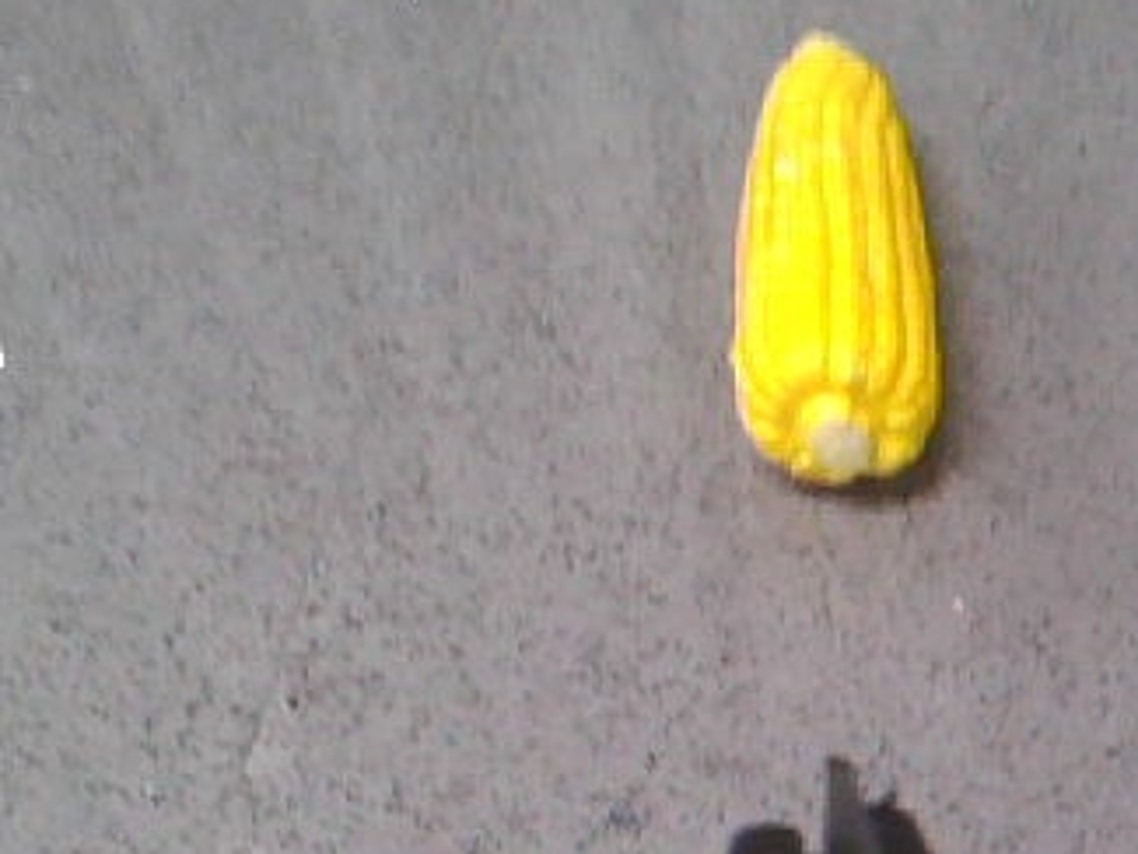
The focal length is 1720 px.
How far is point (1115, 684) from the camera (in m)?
0.380
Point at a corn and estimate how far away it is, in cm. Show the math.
Location: (838, 365)
Edge pixels: (737, 259), (929, 259)
Size in the image = 929 - 737 = 192 px
Actual size ≈ 4.8 cm
Depth = focal length * actual size / size in the image = 1720 * 4.8 / 192 = 43.0 cm
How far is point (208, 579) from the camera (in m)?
0.413
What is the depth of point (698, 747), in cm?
37.2
